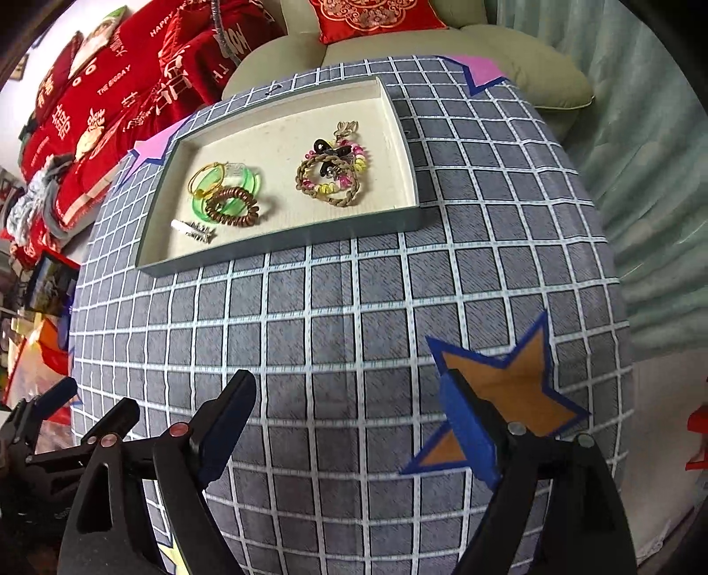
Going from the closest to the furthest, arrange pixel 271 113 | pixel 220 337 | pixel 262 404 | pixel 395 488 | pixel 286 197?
pixel 395 488 → pixel 262 404 → pixel 220 337 → pixel 286 197 → pixel 271 113

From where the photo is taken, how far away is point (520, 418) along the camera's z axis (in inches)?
6.25

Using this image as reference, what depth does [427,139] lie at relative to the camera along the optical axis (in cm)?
23.5

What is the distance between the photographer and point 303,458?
7.14 inches

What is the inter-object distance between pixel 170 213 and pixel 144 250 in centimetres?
6.3

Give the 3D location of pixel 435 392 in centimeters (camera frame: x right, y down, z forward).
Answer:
(6.2, 6.3, 17.7)

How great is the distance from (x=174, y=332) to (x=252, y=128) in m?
0.268

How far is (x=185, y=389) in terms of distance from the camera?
21.4 centimetres

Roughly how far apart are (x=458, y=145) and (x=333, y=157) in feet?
0.424

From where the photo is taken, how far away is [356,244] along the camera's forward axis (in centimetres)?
21.8

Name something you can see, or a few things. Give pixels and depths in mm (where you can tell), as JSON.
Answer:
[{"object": "brown coil hair tie", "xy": [232, 207]}, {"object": "green bangle", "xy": [202, 205]}, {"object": "shallow cream tray", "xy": [282, 199], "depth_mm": 242}, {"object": "silver hair clip", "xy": [194, 229], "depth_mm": 250}, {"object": "orange star sticker", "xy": [508, 393], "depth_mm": 166}]

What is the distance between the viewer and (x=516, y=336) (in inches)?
6.91

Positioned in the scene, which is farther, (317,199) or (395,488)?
(317,199)

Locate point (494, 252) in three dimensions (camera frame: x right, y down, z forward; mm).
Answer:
(119, -40, 195)

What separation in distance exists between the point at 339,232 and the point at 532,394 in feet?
0.642

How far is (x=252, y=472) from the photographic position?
184mm

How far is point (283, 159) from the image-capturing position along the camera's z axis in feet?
0.844

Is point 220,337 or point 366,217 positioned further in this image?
point 220,337
